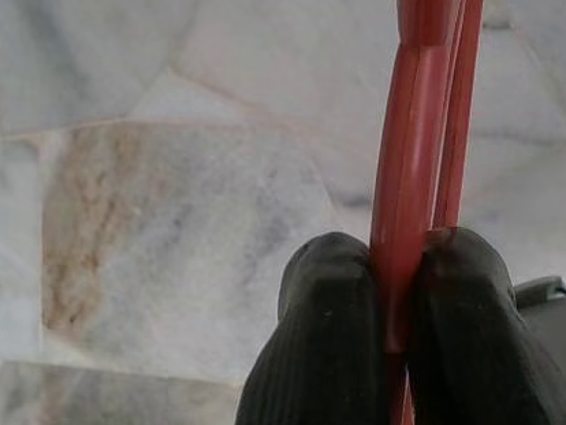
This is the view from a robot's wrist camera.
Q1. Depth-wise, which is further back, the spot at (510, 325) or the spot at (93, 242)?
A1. spot at (93, 242)

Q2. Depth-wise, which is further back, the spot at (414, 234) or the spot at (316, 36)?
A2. spot at (316, 36)

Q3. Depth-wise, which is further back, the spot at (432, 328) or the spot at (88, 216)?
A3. spot at (88, 216)

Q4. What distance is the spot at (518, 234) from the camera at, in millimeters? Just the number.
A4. 606

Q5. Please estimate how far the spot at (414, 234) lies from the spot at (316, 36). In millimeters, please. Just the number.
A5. 610

